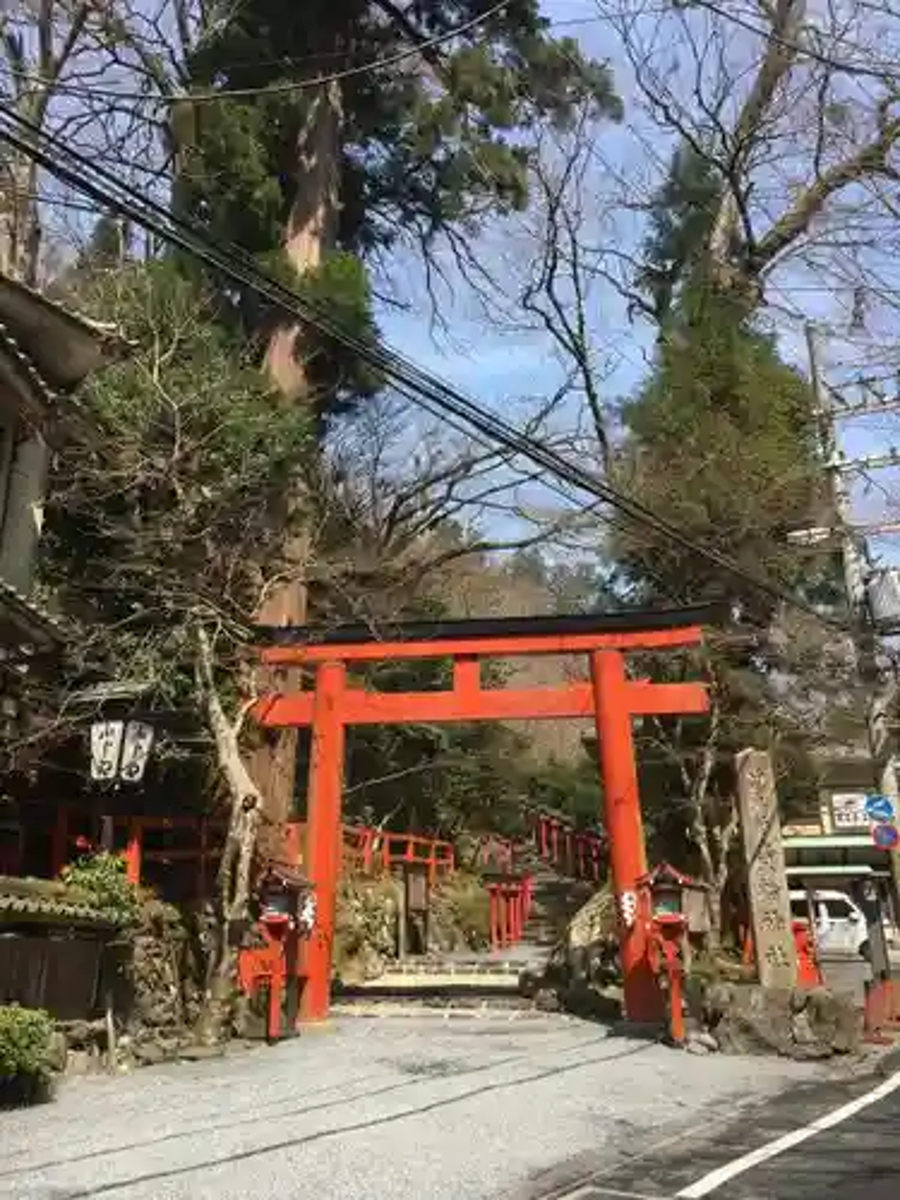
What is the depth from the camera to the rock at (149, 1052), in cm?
1128.9
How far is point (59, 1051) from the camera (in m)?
9.613
